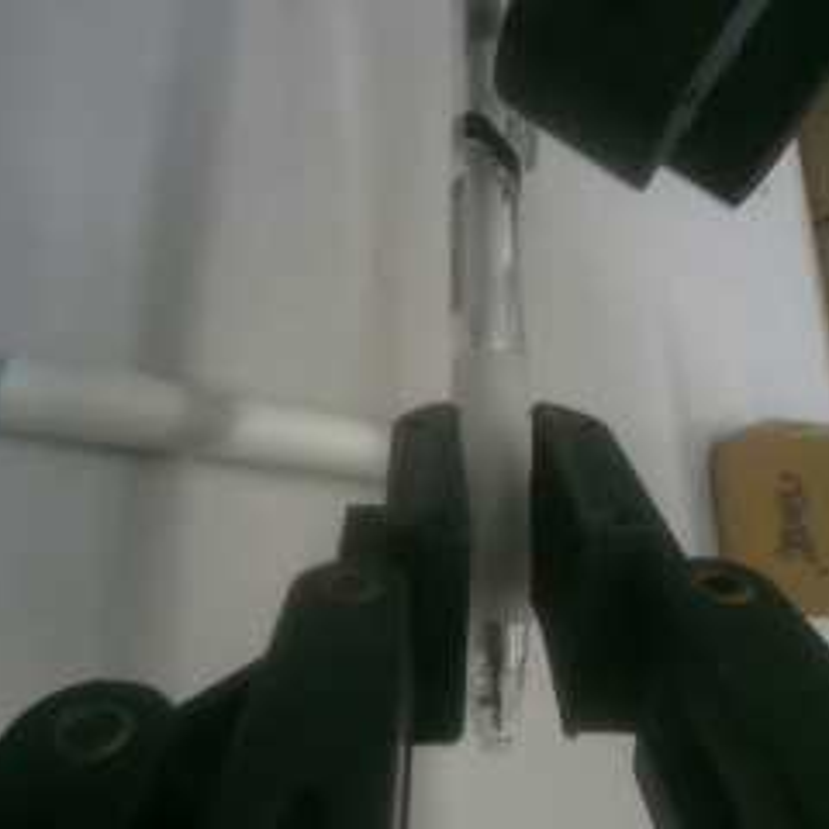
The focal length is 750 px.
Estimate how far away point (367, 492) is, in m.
0.174
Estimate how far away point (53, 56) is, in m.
0.139
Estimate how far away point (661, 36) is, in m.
0.082
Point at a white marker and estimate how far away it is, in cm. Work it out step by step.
Position in the image: (164, 416)
Opposite edges: (157, 453), (167, 381)
Size in pixels = √((167 − 157)² + (453 − 381)²) = 73 px
Physical size ≈ 1.3 cm
Depth = focal length × physical size / size in pixels = 750 × 1.3 / 73 = 13.4 cm
